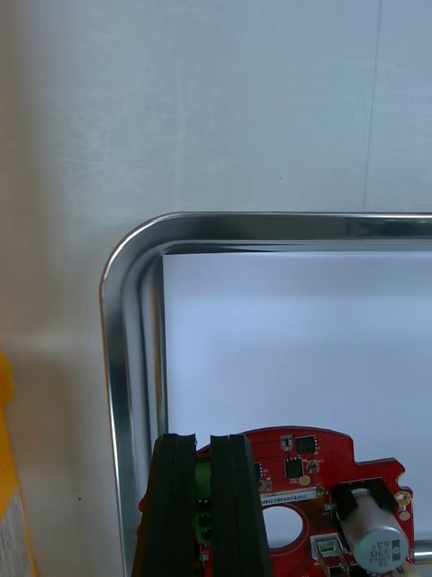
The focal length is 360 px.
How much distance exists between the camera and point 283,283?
0.19 m

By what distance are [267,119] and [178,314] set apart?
10.8 cm

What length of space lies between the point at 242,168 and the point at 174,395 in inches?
5.16

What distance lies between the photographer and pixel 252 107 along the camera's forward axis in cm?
17.0

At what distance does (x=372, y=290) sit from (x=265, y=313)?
0.199ft

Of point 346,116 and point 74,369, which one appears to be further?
point 74,369

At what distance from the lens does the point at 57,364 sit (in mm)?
200

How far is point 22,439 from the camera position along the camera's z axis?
21.2 centimetres

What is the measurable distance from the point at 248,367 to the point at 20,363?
130 mm

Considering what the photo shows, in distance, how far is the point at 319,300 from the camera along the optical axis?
0.642 ft

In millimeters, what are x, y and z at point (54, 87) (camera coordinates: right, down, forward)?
(-71, -89, 163)

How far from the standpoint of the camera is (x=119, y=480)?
0.18 m

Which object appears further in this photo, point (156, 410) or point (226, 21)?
point (156, 410)

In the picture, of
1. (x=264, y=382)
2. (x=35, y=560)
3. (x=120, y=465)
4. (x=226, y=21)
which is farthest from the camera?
(x=35, y=560)

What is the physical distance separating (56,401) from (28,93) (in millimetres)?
164

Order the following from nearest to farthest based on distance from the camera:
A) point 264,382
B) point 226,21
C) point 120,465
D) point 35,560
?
point 226,21
point 120,465
point 264,382
point 35,560

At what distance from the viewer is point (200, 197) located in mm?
180

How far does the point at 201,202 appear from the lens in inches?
7.12

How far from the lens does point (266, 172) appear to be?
17.8 cm

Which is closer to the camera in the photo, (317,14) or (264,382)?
(317,14)

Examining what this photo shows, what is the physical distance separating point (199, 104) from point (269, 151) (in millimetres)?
41

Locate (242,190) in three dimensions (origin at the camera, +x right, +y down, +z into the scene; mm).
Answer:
(18, -45, 180)

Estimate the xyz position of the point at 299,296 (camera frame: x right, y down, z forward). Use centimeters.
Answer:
(5.0, 0.9, 19.4)
